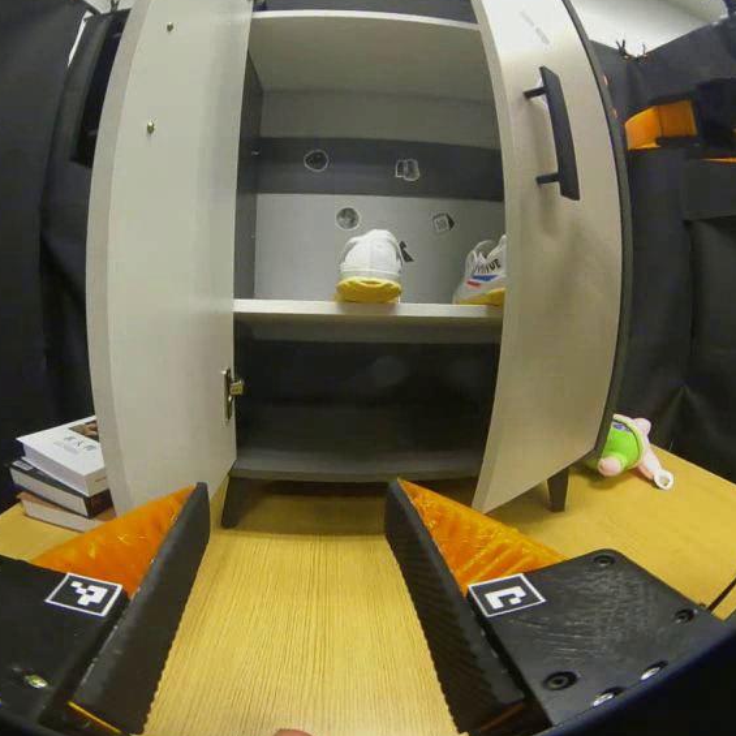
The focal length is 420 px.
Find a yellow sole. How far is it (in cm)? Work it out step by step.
Pixel: (357, 288)
Opposite edges: (336, 288), (400, 291)
Apparent size = sqrt((400 - 336)^2 + (291 - 288)^2) = 64 px
True size ≈ 6.5 cm
Depth = focal length * true size / apparent size = 420 * 6.5 / 64 = 42.7 cm
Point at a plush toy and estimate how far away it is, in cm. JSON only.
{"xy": [629, 451], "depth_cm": 48.4}
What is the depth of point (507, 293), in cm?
32.0
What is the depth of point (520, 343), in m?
0.316
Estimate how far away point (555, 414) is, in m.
0.361
